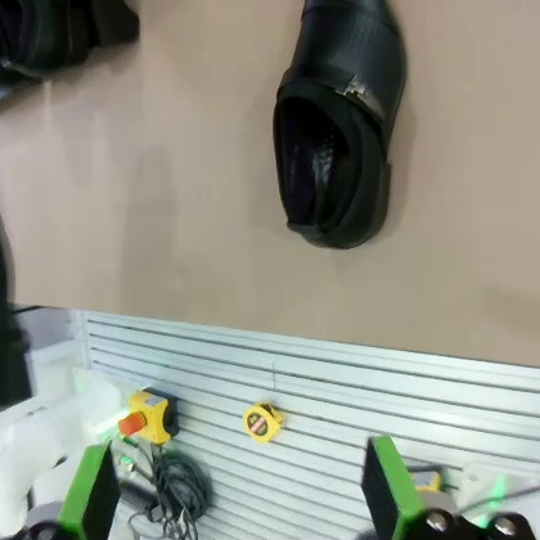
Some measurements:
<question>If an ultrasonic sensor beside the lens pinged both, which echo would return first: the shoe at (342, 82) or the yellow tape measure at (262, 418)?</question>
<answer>the shoe</answer>
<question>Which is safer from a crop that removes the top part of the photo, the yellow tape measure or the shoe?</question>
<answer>the yellow tape measure</answer>
